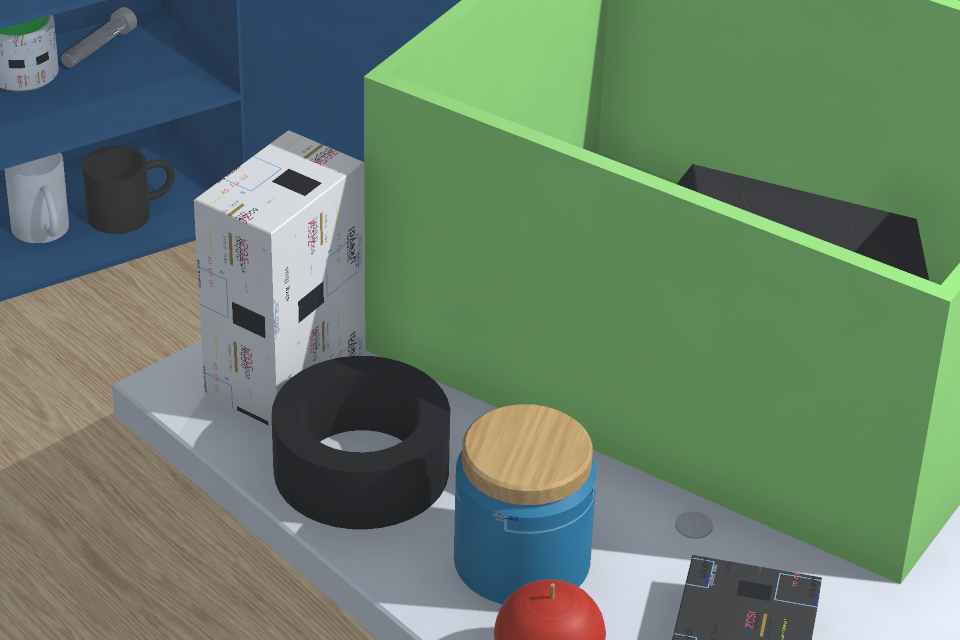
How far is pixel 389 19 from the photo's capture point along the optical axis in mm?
2949

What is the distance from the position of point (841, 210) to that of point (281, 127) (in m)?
1.497

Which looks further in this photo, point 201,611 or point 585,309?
point 201,611

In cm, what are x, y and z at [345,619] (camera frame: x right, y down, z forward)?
(-14.3, 31.8, 270.8)

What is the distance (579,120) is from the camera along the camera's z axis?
1.865 metres

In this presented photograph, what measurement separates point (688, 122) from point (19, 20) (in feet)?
4.165

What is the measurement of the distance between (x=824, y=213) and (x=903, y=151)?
0.272 feet

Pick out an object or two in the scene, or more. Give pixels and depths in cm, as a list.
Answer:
- box (280, 270): 158.6 cm

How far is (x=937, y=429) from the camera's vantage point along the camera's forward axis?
1503 millimetres

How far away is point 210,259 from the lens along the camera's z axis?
5.277 feet

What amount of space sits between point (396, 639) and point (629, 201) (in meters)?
0.298

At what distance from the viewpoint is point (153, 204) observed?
3272mm

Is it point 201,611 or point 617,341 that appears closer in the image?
point 617,341

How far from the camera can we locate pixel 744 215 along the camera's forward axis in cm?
148.5

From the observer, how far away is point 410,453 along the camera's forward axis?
1.574 meters

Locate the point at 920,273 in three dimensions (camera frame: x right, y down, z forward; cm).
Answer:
(29.8, -3.1, 172.5)

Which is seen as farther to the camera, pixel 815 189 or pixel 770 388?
pixel 815 189

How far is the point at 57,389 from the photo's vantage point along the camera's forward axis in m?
2.992
